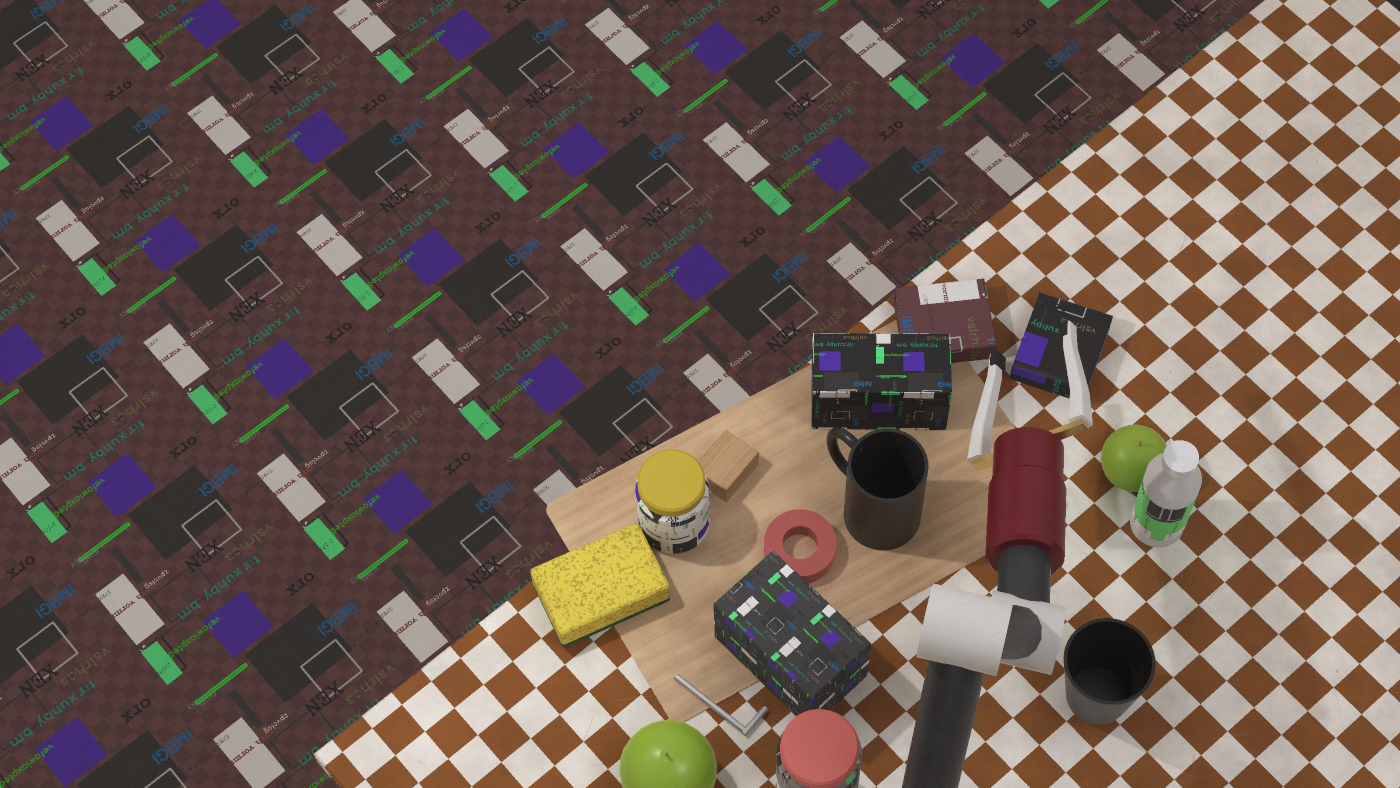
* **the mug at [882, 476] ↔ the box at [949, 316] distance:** 0.17 meters
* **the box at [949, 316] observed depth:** 2.32 meters
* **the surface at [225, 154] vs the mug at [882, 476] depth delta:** 1.20 meters
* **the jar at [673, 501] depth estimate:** 2.17 meters
